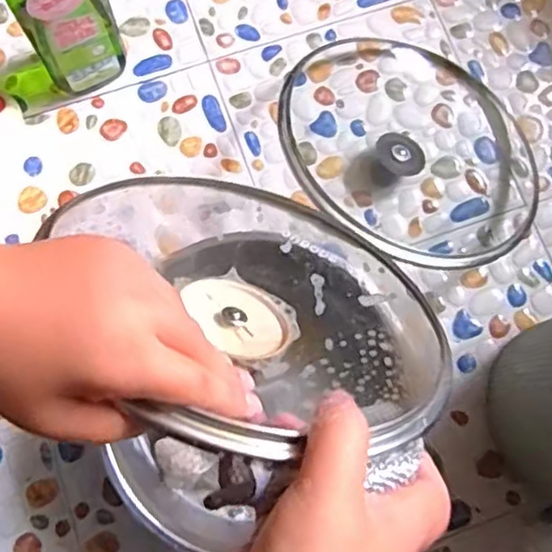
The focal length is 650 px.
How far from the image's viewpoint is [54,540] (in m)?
0.69

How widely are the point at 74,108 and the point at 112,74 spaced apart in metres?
0.07

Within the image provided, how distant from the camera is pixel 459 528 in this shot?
0.72 m

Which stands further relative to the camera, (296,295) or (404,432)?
(296,295)

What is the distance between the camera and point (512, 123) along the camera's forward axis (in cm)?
79.0

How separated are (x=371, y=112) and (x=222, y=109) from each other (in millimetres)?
183

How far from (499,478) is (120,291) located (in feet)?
1.88

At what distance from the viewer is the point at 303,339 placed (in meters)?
0.40

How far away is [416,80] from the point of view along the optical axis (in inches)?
30.97

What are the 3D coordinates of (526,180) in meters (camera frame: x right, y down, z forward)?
(0.299, -0.116, 0.780)

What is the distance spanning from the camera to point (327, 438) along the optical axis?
0.28 m

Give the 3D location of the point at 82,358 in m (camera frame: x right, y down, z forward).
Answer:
(-0.076, 0.032, 0.256)

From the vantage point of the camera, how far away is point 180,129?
30.10 inches

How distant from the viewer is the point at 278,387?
0.35 meters

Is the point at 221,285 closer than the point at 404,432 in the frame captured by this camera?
No

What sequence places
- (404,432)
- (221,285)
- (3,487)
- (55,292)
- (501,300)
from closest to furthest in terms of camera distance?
(55,292) < (404,432) < (221,285) < (3,487) < (501,300)

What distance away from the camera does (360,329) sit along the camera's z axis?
41.5cm

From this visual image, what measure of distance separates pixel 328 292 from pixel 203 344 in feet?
0.55

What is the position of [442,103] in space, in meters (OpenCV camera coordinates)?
(0.204, -0.214, 0.787)

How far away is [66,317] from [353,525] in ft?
0.45

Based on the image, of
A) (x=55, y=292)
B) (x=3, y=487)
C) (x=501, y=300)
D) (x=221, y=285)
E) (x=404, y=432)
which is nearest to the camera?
(x=55, y=292)

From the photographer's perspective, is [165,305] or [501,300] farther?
[501,300]

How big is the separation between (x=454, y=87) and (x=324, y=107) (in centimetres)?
16.4
